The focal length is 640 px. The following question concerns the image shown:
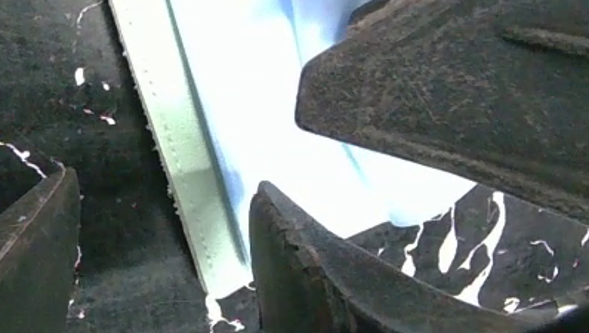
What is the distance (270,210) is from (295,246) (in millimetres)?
20

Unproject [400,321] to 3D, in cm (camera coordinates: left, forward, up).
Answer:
(-1.1, 7.5, -1.7)

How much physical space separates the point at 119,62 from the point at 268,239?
56 millimetres

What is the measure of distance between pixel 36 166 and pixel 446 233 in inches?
5.15

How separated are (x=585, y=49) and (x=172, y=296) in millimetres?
121

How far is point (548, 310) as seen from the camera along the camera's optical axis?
0.26m

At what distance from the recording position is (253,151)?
0.542 feet

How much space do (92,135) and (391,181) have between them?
87 mm

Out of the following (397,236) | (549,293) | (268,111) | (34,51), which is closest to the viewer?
(34,51)

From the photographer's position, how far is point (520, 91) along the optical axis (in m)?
0.10

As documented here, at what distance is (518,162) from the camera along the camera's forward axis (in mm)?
106

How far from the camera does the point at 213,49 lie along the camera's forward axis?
14.8 cm

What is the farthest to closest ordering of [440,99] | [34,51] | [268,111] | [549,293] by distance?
[549,293] → [268,111] → [34,51] → [440,99]

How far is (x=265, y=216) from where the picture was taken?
0.12 m

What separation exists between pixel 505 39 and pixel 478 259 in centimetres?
13.9

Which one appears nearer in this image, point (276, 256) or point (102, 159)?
point (276, 256)

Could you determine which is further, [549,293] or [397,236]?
[549,293]

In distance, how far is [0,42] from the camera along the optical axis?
0.13 m

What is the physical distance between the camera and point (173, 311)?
17.9cm

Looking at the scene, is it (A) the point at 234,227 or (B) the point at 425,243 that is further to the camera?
(B) the point at 425,243

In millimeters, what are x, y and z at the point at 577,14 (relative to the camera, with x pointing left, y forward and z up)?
(-39, 96, 21)

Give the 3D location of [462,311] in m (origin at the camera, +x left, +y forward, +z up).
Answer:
(-0.019, 0.082, -0.017)

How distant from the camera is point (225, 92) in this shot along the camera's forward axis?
0.507ft
